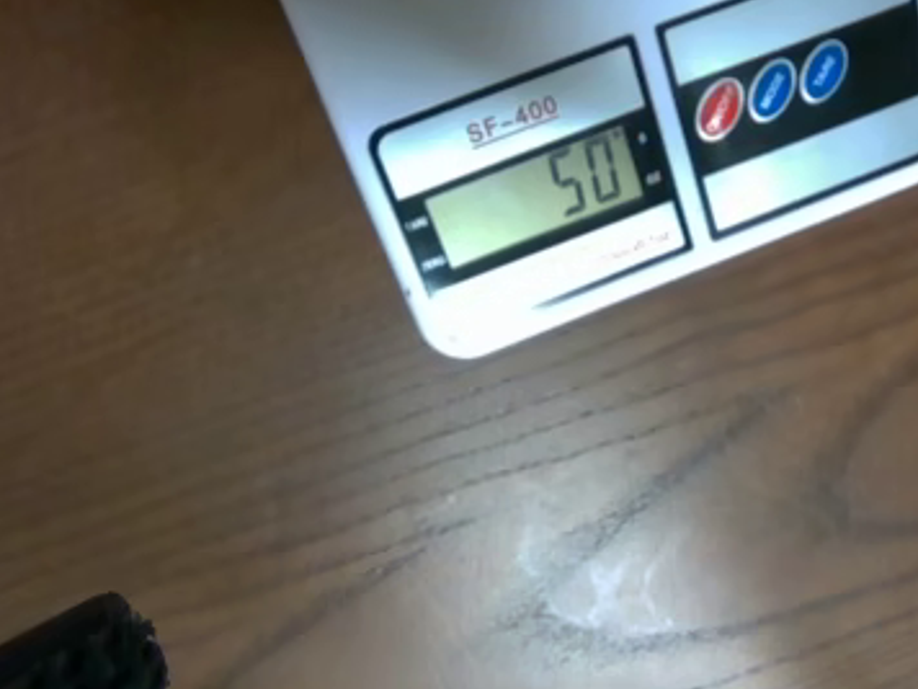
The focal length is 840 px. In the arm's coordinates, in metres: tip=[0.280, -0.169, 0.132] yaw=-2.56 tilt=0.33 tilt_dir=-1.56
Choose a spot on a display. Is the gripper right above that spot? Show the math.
Display: at (555, 189)
Going straight down, the gripper lands at: (461, 388)
Offset right in the image: about 0.022 m
Offset up in the image: about 0.054 m
Image right, in the arm's axes = (cos(yaw), sin(yaw)) = (cos(-2.56), sin(-2.56)) = (-0.836, -0.549)
Image up, in the arm's axes = (-sin(yaw), cos(yaw)) = (0.549, -0.836)
Move = offset right * image right + offset up * image up = 0.022 * (-0.836, -0.549) + 0.054 * (0.549, -0.836) = (0.011, -0.057) m
Target = tip + move = (0.280, -0.169) + (0.011, -0.057) = (0.291, -0.226) m
Length of the move = sqrt(0.011^2 + (-0.057)^2) = 0.058 m
Lined up (within 0.02 m)? 0.058 >= 0.02, so no
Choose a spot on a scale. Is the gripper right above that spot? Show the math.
Scale: at (612, 119)
Going straight down, the gripper lands at: (461, 388)
Offset right in the image: about 0.035 m
Offset up in the image: about 0.070 m
Image right, in the arm's axes = (cos(yaw), sin(yaw)) = (cos(-2.56), sin(-2.56)) = (-0.836, -0.549)
Image up, in the arm's axes = (-sin(yaw), cos(yaw)) = (0.549, -0.836)
Move = offset right * image right + offset up * image up = 0.035 * (-0.836, -0.549) + 0.070 * (0.549, -0.836) = (0.009, -0.078) m
Target = tip + move = (0.280, -0.169) + (0.009, -0.078) = (0.289, -0.247) m
Length of the move = sqrt(0.009^2 + (-0.078)^2) = 0.079 m
Lined up (within 0.02 m)? 0.079 >= 0.02, so no
